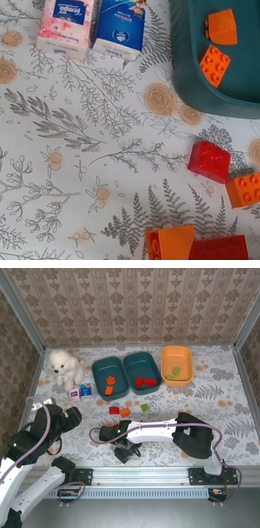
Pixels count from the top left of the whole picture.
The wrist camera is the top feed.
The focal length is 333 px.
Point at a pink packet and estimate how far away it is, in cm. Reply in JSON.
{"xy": [66, 12], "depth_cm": 34.4}
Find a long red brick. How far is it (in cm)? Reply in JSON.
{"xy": [217, 254], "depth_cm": 32.4}
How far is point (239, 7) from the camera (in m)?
0.462
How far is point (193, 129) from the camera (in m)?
0.387
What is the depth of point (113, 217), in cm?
32.9
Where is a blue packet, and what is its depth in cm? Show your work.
Pixel: (121, 14)
Edge pixels: (98, 18), (144, 25)
Size in the image = sqrt((144 - 98)**2 + (25 - 18)**2) = 47 px
Real size ~ 5.3 cm
Distance from the camera = focal length * real size / size in the image = 333 * 5.3 / 47 = 37.6 cm
